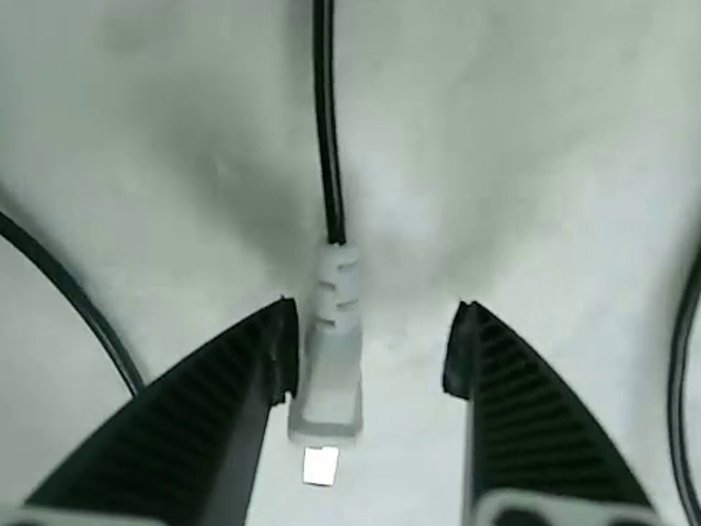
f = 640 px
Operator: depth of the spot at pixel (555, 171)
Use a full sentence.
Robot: The photo places the spot at pixel (555, 171) at a depth of 11.3 cm.
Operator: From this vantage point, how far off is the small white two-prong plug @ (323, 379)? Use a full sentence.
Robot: The estimated depth of the small white two-prong plug @ (323, 379) from the camera is 12.4 cm.
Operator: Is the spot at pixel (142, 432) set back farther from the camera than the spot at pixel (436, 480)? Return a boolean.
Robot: false
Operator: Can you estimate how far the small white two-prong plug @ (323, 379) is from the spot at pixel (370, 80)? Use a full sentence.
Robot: The small white two-prong plug @ (323, 379) lies at a distance from the spot at pixel (370, 80) of about 5.6 cm.
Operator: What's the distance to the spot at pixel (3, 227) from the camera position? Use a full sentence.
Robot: The spot at pixel (3, 227) lies at roughly 12.1 cm from the camera.
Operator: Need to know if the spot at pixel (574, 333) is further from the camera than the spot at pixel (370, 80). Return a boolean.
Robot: true
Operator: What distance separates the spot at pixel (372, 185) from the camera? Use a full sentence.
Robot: The spot at pixel (372, 185) is at a depth of 11.7 cm.
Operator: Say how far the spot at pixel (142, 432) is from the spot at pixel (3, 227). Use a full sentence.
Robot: The 3D distance between the spot at pixel (142, 432) and the spot at pixel (3, 227) comes to 5.4 cm.
